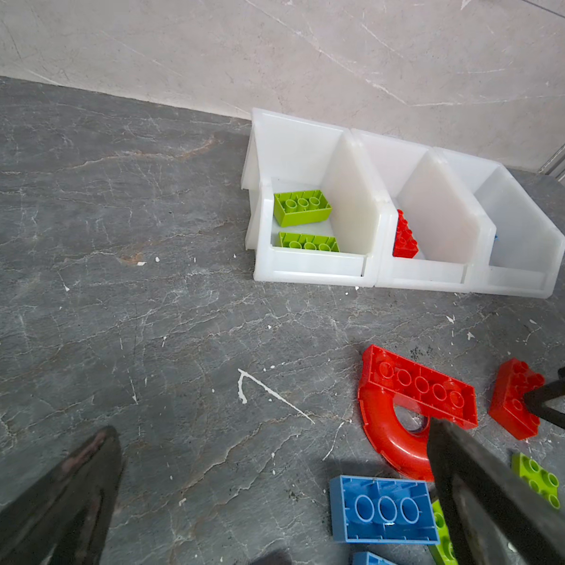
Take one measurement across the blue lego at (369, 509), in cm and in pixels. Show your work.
Real size ~ 6.8 cm
Edge pixels: (331, 508), (432, 511)
Size in the image = sqrt((432 - 331)**2 + (511 - 508)**2) = 101 px
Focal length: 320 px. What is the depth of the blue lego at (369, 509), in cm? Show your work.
Depth = focal length * real size / size in the image = 320 * 6.8 / 101 = 21.5 cm
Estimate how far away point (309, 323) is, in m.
0.295
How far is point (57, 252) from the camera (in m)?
0.269
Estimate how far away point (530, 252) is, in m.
0.392
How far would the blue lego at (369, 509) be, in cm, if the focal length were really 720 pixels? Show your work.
Depth = focal length * real size / size in the image = 720 * 6.8 / 101 = 48.5 cm
